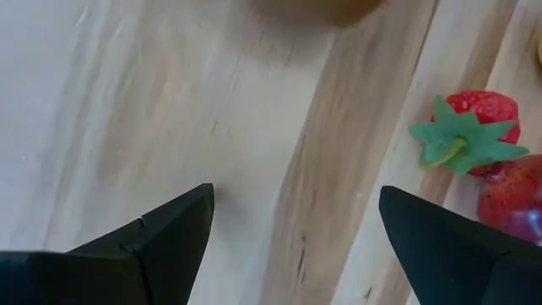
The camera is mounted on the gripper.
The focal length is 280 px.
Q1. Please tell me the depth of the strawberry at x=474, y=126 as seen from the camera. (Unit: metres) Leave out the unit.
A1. 0.109

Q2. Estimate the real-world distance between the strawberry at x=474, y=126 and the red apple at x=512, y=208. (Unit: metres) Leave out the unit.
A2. 0.043

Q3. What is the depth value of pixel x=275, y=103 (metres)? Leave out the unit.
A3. 0.113

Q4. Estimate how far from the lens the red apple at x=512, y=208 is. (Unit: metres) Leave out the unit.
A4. 0.119

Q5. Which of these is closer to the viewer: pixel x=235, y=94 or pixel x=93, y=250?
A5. pixel x=93, y=250

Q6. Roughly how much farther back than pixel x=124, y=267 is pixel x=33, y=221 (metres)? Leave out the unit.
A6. 0.041

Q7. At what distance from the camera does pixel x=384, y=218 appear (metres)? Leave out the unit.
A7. 0.101

